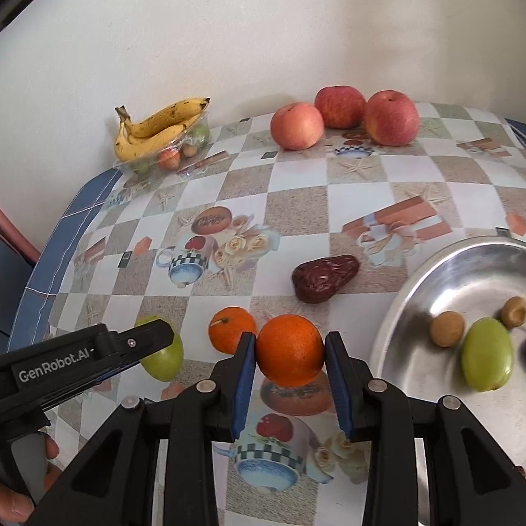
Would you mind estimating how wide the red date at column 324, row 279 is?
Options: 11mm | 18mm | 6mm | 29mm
29mm
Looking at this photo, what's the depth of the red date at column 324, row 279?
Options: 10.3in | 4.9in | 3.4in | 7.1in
7.1in
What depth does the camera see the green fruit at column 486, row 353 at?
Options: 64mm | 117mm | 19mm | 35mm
117mm
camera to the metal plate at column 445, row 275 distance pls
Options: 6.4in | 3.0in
6.4in
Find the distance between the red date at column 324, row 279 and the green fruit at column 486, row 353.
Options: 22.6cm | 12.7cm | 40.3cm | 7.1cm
12.7cm
